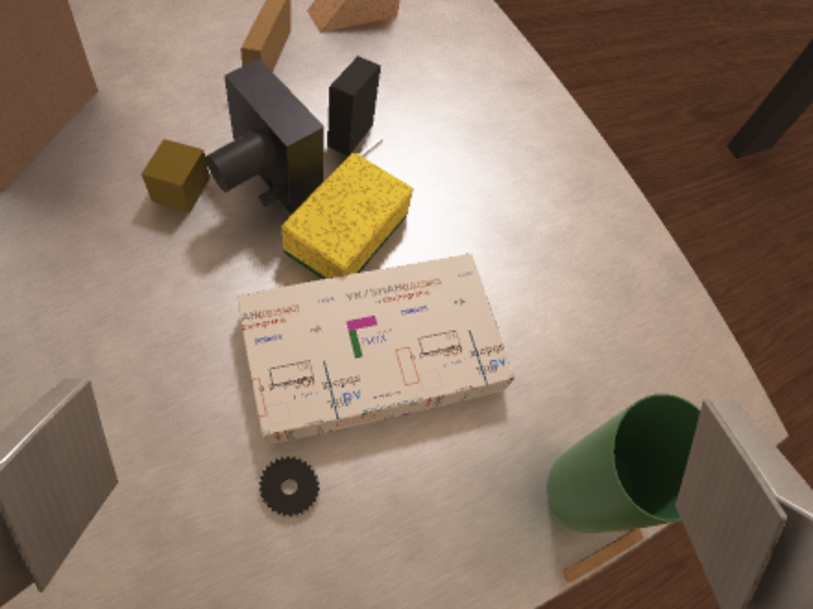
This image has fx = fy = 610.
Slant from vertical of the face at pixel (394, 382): 90 deg
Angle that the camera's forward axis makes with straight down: 26 deg
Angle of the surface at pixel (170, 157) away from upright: 90 deg
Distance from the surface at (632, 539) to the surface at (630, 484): 44 mm
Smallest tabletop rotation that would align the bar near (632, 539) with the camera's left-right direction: 24 deg
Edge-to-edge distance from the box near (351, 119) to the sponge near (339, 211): 27 mm
